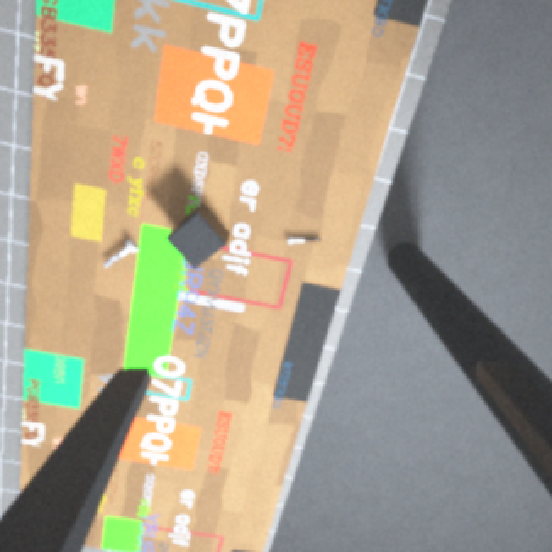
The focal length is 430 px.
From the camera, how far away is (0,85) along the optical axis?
0.28m

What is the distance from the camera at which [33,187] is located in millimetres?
304

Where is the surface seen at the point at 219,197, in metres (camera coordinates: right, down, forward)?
(-0.041, -0.058, 0.310)

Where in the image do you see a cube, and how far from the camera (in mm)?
(198, 236), 291 mm

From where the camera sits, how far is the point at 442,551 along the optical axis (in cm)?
152.6

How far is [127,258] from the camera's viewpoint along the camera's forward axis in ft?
1.07

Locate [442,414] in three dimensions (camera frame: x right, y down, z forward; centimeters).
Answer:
(48.6, 39.9, 130.0)

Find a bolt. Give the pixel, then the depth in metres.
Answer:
(131, 246), 0.314 metres

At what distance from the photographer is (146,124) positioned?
289 mm

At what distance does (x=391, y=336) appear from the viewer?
1.19m

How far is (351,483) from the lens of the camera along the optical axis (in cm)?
139.8

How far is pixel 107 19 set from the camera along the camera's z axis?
0.26m
